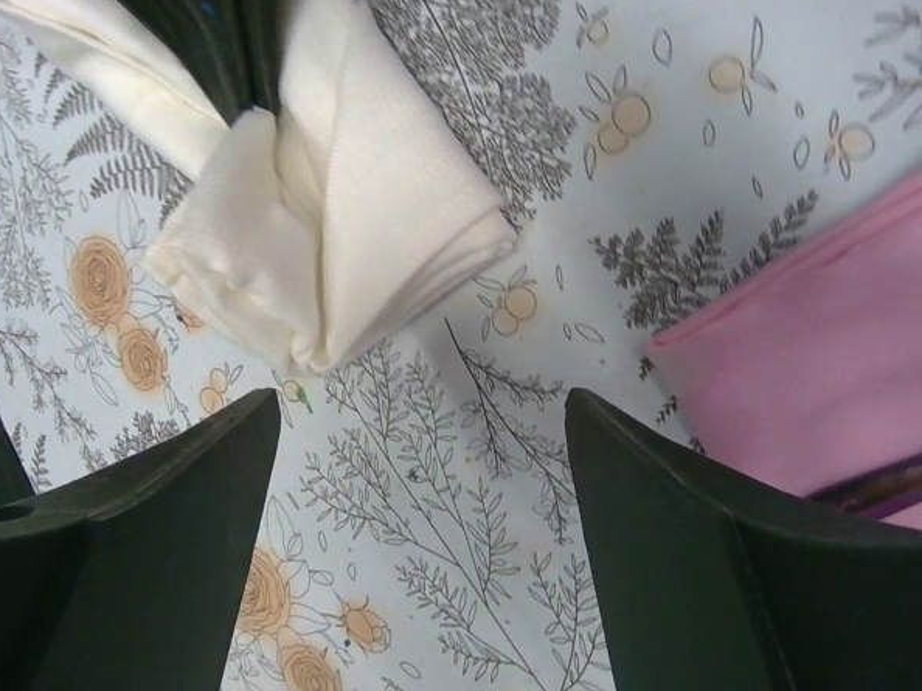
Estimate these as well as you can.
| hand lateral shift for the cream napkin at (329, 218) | Left: 1.1 inches |
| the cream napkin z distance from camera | 7.0 inches |
